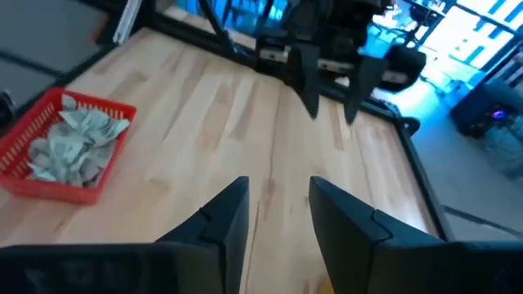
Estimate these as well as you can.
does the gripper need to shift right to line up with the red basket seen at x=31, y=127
no
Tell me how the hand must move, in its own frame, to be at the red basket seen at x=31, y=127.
left: 11.4 in; down: 1.5 in; forward: 8.4 in
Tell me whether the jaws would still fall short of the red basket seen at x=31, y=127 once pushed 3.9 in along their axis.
yes
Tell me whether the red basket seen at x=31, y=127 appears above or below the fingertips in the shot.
above
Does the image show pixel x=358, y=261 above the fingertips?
no
